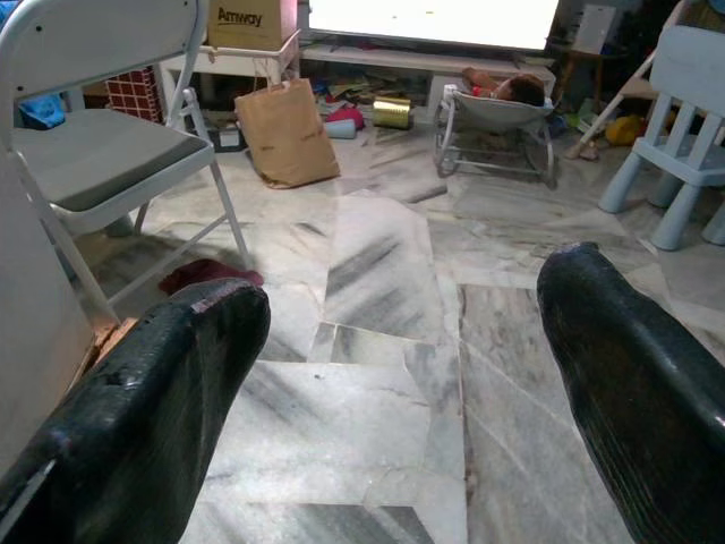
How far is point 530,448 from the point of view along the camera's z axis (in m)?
0.926

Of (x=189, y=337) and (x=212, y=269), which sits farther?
(x=212, y=269)

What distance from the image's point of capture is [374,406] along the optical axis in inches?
38.43

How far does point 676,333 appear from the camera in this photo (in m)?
0.067

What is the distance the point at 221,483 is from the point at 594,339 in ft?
2.936

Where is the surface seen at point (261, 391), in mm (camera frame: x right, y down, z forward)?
(-214, 265, 985)

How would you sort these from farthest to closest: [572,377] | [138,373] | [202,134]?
[202,134], [572,377], [138,373]

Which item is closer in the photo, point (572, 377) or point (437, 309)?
point (572, 377)

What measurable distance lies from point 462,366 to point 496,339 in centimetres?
13.6

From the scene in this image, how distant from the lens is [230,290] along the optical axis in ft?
0.283

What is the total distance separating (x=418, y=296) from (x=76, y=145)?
870mm

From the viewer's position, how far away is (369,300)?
122.3cm

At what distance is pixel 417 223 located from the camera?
152.7cm

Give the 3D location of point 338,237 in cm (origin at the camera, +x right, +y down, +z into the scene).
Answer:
(-7.1, -9.4, 144.0)

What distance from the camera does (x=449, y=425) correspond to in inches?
37.52

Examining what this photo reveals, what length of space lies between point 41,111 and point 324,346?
0.789m

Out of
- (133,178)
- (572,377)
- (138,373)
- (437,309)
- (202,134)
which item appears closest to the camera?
(138,373)

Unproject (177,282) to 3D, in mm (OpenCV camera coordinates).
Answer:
(-479, 39, 1199)

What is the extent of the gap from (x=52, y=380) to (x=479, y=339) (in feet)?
2.897

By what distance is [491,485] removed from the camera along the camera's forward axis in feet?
2.835

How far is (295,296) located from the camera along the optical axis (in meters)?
1.217

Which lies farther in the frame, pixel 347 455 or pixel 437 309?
pixel 437 309

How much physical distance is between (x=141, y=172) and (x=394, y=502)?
2.600ft
